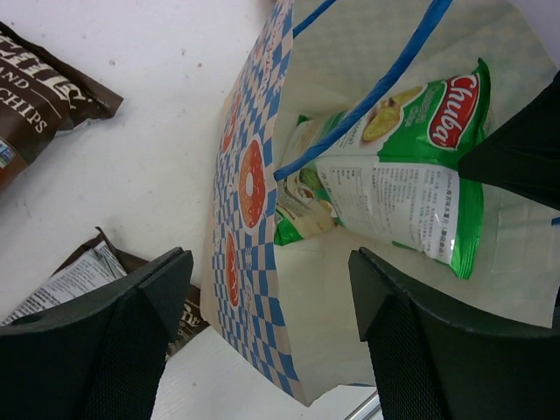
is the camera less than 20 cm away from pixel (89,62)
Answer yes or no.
No
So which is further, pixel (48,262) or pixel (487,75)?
In this photo, of pixel (48,262) and pixel (487,75), the more distant one is pixel (48,262).
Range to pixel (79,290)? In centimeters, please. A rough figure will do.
Pixel (79,290) is at a depth of 32 cm.
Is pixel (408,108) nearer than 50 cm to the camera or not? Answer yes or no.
Yes
